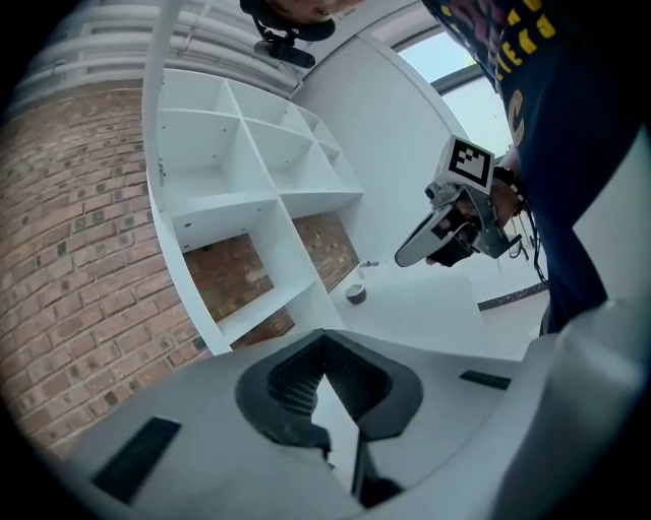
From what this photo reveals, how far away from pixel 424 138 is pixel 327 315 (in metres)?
1.20

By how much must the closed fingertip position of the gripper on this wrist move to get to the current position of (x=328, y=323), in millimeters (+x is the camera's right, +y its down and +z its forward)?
(3, 152, 344)

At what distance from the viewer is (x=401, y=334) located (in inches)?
15.62

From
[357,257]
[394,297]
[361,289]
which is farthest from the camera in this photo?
[357,257]

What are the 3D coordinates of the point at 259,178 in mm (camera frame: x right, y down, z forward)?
(-189, -233, 403)

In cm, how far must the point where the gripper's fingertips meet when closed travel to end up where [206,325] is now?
23.0

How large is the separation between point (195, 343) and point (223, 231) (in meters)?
0.38

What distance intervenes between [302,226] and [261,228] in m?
0.45

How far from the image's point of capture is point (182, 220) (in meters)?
0.23

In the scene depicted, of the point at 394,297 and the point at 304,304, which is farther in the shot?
the point at 394,297

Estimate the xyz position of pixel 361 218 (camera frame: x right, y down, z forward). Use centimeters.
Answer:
(25.1, -26.2, 101.0)

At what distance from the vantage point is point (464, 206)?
5.76 inches

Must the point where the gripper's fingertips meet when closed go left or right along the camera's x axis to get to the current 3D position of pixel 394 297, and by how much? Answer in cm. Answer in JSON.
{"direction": "right", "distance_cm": 28.8}

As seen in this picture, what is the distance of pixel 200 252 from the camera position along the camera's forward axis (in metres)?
0.47

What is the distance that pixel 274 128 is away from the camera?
0.49 meters

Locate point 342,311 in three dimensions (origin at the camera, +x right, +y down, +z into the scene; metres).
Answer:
(0.082, 0.251, 0.686)

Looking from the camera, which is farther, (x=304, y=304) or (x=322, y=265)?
(x=322, y=265)

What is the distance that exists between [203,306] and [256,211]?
28.3 centimetres

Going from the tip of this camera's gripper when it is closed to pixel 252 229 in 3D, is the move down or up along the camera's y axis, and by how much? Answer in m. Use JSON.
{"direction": "up", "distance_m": 0.152}

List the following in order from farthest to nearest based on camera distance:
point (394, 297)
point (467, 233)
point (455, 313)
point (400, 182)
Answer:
point (400, 182)
point (394, 297)
point (455, 313)
point (467, 233)

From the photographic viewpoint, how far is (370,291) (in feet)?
2.44

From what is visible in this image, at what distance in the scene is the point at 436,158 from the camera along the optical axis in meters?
0.75

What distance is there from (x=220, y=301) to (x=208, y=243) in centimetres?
21.1

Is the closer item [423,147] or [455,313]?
[455,313]

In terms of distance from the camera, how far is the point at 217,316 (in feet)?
1.49

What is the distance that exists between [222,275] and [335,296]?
54.5 cm

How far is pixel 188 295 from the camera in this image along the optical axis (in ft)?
0.65
